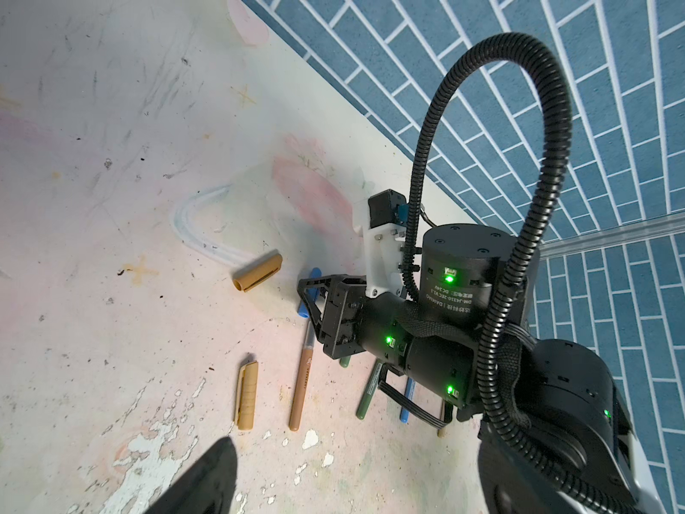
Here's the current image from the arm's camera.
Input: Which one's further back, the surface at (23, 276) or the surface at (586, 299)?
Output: the surface at (586, 299)
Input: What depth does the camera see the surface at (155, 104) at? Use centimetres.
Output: around 28.1 centimeters
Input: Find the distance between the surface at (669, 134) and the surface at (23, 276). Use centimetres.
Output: around 78.2 centimeters
